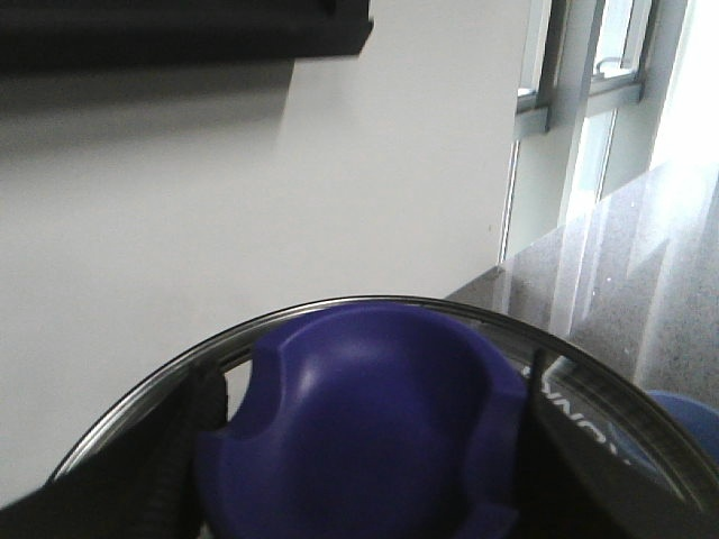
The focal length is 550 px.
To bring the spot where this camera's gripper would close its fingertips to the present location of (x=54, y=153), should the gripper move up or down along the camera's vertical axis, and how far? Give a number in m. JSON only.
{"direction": "up", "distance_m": 0.086}

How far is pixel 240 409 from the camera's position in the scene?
4.12 inches

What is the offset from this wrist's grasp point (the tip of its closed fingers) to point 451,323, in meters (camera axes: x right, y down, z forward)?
(0.020, -0.017, 0.001)

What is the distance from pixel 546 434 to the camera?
3.40 inches

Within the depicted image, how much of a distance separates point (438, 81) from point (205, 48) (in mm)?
319

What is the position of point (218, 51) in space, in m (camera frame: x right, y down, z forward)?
(-0.076, -0.105, 0.298)

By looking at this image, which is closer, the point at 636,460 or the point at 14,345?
the point at 636,460

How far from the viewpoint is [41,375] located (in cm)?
34.6

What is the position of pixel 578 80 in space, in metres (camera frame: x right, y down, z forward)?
(0.556, -0.426, 1.423)

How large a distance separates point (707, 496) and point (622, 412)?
0.092ft

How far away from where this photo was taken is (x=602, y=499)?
0.070 m

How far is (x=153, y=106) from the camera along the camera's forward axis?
13.71 inches

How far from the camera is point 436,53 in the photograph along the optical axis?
54.4cm

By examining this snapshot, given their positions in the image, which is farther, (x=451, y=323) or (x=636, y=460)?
(x=636, y=460)

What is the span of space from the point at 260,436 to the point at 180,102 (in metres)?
0.309

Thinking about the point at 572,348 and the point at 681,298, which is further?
the point at 681,298

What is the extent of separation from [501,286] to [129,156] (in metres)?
0.548

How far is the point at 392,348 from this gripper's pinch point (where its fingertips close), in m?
0.014

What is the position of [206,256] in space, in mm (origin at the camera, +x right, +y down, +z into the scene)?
(-114, 7, 412)

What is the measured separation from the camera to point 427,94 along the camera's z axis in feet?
1.816

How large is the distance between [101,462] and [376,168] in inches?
18.54

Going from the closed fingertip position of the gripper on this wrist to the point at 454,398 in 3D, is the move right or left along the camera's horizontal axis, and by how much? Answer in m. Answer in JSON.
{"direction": "right", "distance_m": 0.018}

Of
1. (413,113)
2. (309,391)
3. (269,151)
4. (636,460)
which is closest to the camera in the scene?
(309,391)

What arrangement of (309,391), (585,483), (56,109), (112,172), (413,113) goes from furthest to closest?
(413,113)
(112,172)
(56,109)
(309,391)
(585,483)

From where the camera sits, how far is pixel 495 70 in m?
0.635

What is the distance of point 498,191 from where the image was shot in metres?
0.730

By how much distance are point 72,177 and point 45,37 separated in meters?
0.108
